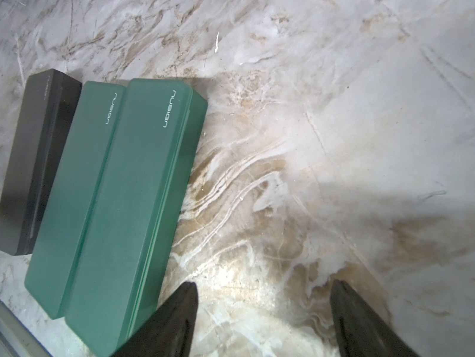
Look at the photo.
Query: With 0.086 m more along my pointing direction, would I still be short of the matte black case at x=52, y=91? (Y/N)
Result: Y.
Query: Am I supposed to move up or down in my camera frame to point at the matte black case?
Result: up
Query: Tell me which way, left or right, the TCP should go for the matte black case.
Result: left
